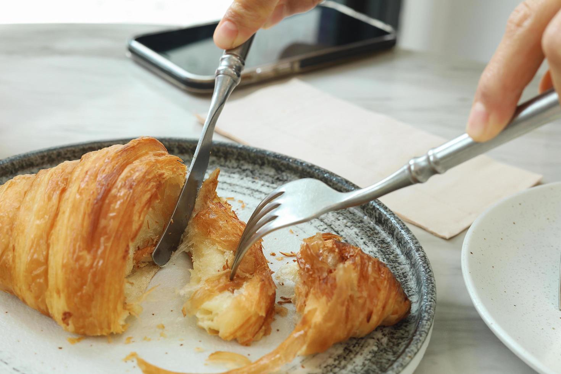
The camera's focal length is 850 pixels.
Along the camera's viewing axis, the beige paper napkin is 47.5 cm out.
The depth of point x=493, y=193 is 43.6 cm.
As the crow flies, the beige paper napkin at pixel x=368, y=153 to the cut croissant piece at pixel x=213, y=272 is 16.8 cm.
